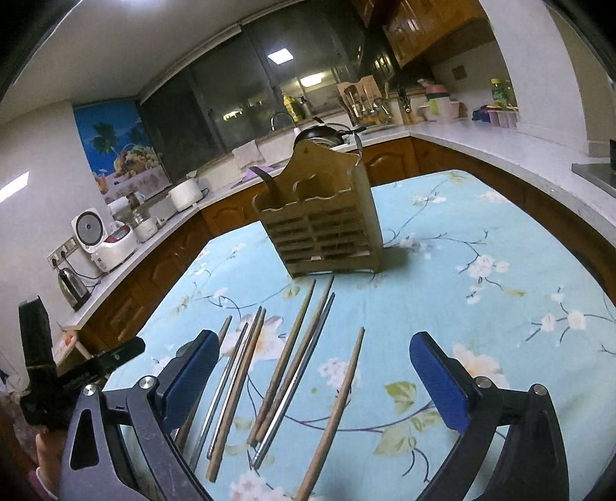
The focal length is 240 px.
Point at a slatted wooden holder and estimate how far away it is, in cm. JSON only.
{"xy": [323, 223], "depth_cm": 29.3}
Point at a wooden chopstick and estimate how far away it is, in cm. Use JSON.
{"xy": [292, 338], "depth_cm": 26.5}
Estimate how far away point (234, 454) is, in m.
0.157
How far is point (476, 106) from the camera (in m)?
0.972
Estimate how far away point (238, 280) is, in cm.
43.4
